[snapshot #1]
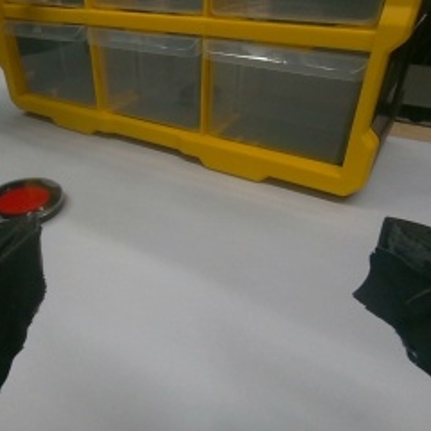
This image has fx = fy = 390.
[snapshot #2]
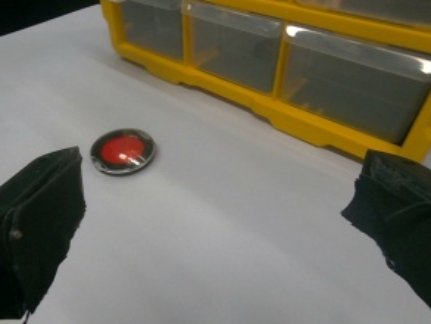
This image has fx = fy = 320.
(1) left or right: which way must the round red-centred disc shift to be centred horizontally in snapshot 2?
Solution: right
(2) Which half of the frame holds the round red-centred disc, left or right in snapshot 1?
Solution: left
